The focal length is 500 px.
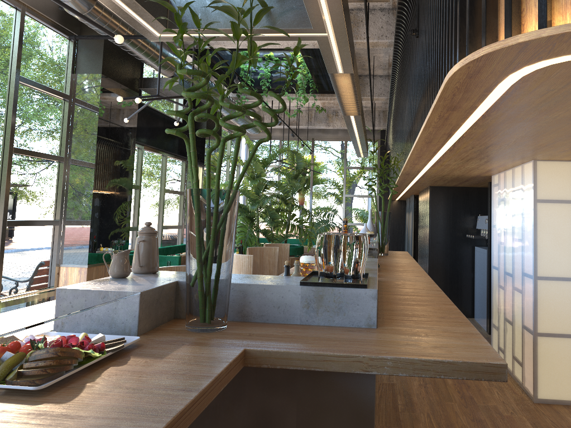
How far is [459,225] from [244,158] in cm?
821

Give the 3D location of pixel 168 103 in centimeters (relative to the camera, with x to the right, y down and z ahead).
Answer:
(-223, -212, 960)

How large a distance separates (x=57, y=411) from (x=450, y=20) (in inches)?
75.5

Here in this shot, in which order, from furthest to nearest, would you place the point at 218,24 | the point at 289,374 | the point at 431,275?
the point at 431,275 > the point at 218,24 > the point at 289,374

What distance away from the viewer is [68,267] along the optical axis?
669 centimetres

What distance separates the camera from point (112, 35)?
3369 millimetres

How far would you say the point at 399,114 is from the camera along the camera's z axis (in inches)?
290

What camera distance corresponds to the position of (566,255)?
4.02m

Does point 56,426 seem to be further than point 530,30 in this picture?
No

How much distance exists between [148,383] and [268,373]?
2.63 ft

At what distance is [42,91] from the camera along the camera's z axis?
625 cm

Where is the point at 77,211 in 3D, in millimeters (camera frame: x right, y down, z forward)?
(-2670, -43, 6694)

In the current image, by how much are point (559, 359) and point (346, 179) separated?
10488mm

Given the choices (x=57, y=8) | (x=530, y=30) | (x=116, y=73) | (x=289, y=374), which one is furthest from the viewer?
(x=116, y=73)

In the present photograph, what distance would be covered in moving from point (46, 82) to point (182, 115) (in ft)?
17.0

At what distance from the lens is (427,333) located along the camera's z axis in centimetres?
188

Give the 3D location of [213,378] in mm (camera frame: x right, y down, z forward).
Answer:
(-184, 428, 1357)

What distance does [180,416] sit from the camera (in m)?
1.14

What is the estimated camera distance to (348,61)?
2.56m

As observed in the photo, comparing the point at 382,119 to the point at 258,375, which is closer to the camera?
the point at 258,375

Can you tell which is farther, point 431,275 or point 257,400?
point 431,275

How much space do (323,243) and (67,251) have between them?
18.1 feet

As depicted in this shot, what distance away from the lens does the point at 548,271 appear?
4.04 m
